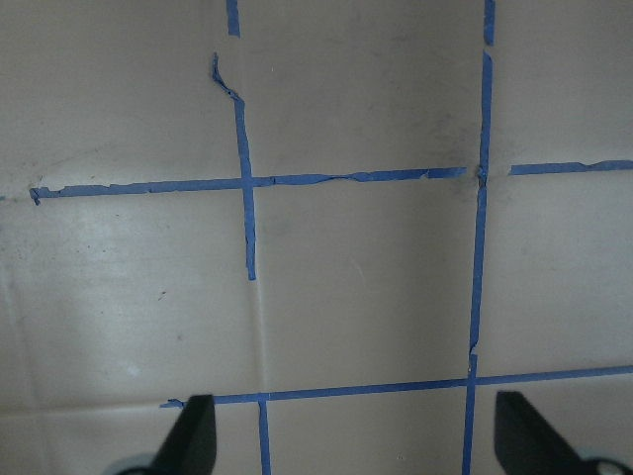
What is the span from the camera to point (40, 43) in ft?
1.33

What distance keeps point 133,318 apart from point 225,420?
15.4cm

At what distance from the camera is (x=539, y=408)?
535 millimetres

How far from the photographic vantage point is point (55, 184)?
0.44 m

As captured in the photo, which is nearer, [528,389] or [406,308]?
[406,308]

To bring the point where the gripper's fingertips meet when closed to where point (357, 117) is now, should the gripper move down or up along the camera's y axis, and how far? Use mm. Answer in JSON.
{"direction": "up", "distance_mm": 173}

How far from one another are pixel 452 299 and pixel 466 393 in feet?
0.39

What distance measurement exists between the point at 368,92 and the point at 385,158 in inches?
2.57

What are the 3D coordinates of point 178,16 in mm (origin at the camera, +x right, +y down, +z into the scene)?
(-129, -196, 409)

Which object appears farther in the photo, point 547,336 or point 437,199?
point 547,336

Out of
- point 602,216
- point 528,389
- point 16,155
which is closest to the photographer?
point 16,155

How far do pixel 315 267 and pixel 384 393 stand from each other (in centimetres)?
16.9

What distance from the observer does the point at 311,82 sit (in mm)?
430

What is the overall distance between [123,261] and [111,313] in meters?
0.06

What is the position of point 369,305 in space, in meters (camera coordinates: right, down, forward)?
(0.050, 0.076, 0.489)

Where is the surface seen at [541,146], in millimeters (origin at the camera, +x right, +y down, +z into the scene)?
(221, -88, 460)

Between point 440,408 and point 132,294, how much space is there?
1.192 ft

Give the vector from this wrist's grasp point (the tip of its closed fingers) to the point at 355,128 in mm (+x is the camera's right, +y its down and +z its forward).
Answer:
(21, -163, 284)

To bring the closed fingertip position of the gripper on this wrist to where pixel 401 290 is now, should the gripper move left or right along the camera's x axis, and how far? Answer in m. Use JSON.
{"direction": "right", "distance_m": 0.073}

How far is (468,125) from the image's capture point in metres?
0.45

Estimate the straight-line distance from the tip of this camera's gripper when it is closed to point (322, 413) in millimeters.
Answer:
384

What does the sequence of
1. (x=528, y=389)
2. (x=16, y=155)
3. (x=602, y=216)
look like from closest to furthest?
(x=16, y=155)
(x=602, y=216)
(x=528, y=389)

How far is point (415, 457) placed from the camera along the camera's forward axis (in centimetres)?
54.0

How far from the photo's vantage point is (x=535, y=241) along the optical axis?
1.589 feet

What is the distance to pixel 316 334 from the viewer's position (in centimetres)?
49.3

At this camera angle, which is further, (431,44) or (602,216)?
(602,216)

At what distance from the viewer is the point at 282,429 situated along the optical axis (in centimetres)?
51.9
